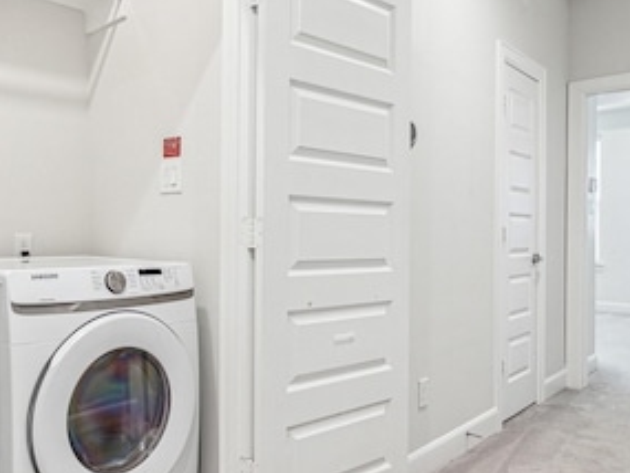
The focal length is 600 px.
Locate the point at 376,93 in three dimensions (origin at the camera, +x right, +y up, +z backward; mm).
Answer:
(192, 498, -2174)

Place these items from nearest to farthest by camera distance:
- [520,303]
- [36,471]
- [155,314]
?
[36,471] < [155,314] < [520,303]

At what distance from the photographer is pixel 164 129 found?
2156mm

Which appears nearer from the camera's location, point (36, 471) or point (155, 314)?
point (36, 471)

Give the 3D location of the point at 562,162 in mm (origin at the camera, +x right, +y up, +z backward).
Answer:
(1577, 501, -4451)

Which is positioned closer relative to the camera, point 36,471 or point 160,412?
point 36,471

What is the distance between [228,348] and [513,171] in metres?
2.44

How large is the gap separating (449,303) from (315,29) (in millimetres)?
1541

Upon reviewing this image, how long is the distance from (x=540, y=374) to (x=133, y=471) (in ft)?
9.74

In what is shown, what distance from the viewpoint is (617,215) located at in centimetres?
850

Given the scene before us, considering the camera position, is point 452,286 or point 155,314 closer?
point 155,314

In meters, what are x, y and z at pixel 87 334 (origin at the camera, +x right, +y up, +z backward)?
(-0.64, -0.28, -1.59)

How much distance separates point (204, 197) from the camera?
2.02m

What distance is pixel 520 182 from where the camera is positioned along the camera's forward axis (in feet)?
12.6

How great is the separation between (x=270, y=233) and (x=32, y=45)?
140cm

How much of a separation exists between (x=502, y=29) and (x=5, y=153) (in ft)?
8.79

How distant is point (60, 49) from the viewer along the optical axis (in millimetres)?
2417

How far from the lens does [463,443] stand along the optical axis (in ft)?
10.1

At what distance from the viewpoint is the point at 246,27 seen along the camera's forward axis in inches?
70.7

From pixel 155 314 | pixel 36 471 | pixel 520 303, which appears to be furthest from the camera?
pixel 520 303

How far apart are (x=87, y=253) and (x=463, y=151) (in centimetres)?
184

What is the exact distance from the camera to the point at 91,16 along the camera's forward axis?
8.08 ft

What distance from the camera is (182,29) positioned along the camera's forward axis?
2105mm
